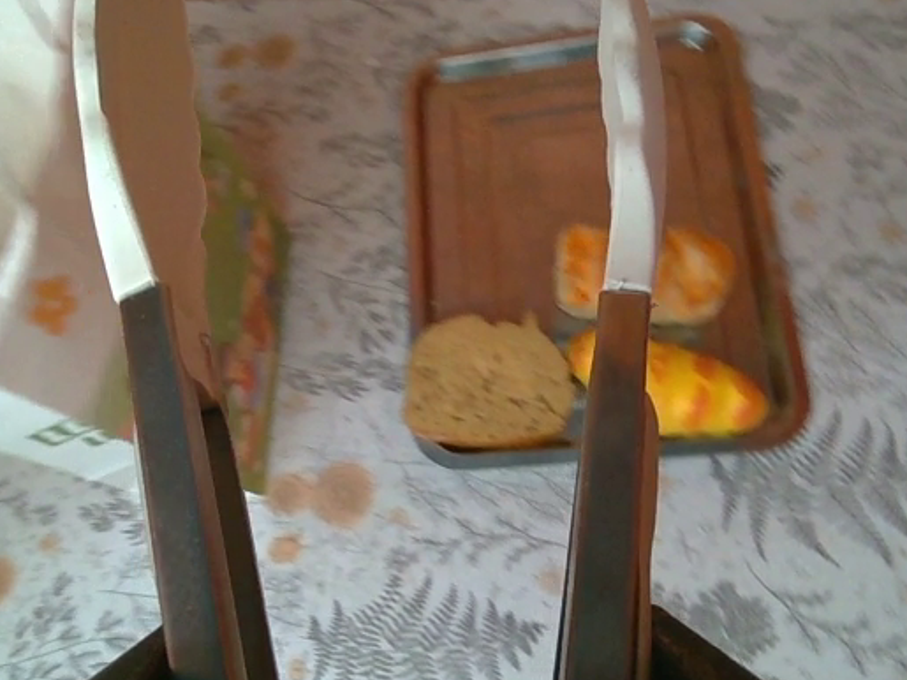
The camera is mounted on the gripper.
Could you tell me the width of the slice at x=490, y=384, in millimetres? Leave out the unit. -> 109
